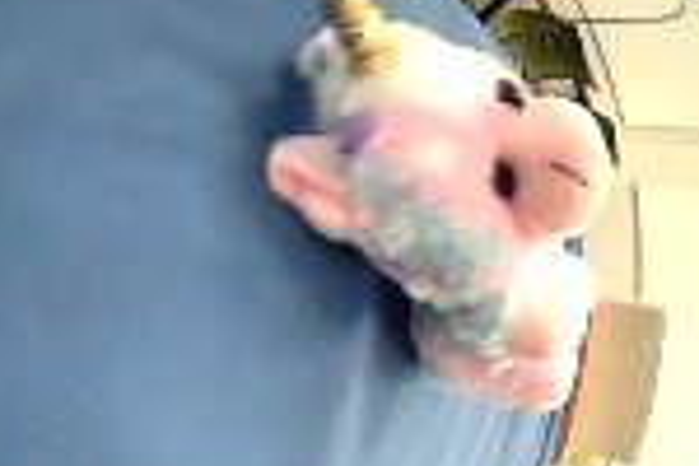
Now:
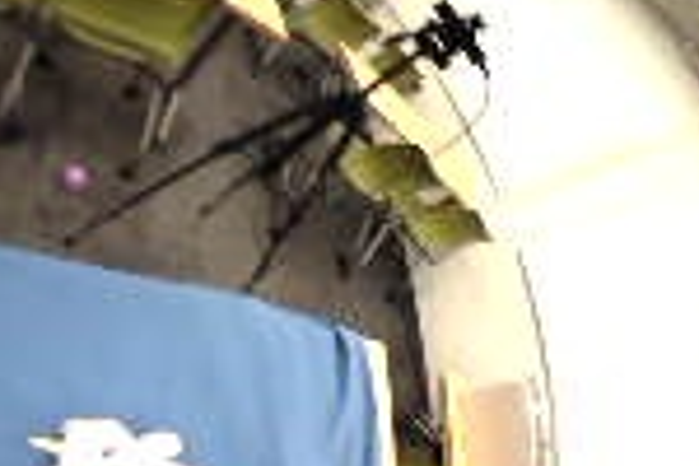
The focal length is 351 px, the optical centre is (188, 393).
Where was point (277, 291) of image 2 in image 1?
hidden
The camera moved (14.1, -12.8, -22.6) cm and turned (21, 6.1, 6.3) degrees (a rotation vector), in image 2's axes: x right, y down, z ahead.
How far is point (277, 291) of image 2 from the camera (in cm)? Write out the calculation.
Same point in image 1: hidden, so can't triangulate
Estimated depth ≈ 152.9 cm
